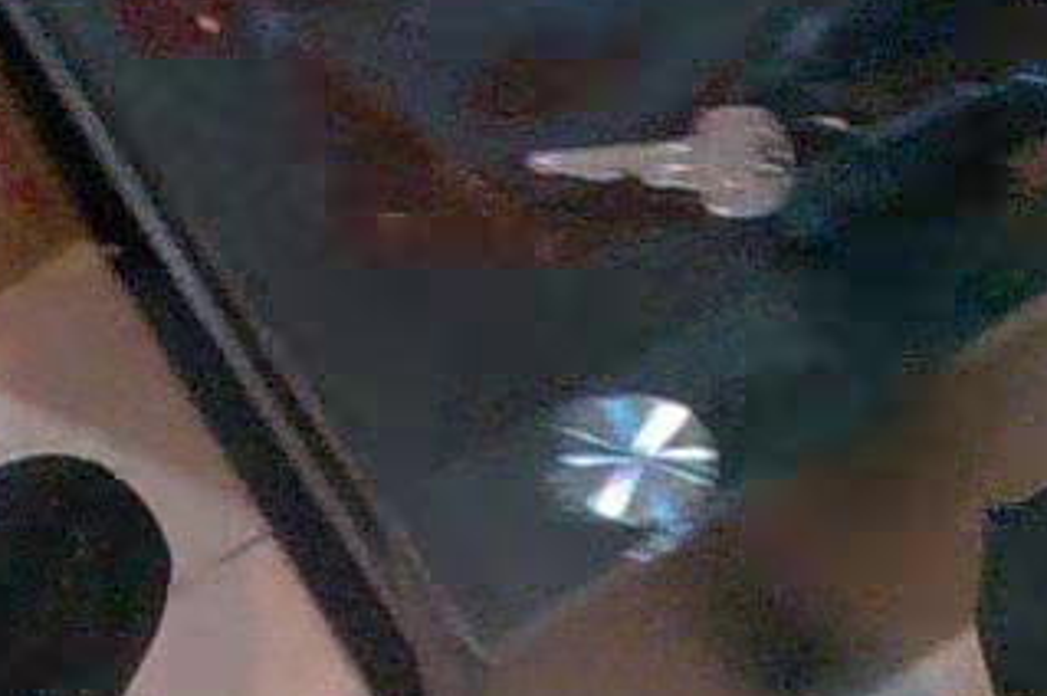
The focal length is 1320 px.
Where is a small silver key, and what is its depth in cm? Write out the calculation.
Location: (733, 162)
Edge pixels: (526, 162), (792, 162)
Size in pixels = 792 − 526 = 266 px
Real size ≈ 6.1 cm
Depth = focal length × real size / size in pixels = 1320 × 6.1 / 266 = 30.3 cm
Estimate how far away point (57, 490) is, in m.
0.09
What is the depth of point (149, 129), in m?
0.33
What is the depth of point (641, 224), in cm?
29.7
